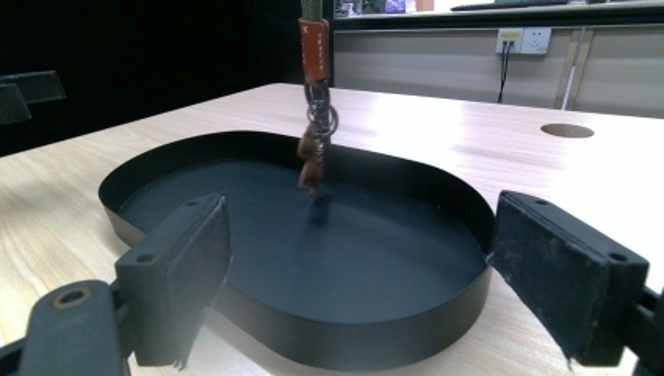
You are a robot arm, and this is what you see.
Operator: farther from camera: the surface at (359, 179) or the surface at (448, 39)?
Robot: The surface at (448, 39) is the farther one.
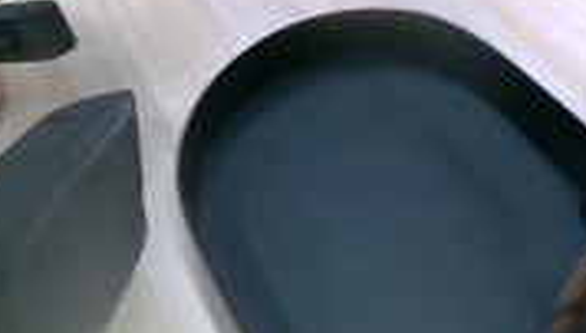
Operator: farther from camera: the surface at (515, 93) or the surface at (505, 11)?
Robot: The surface at (505, 11) is the farther one.
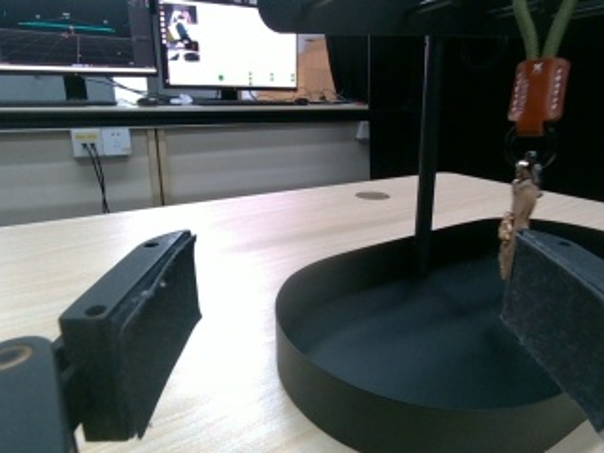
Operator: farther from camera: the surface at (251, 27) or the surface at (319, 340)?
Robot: The surface at (251, 27) is the farther one.
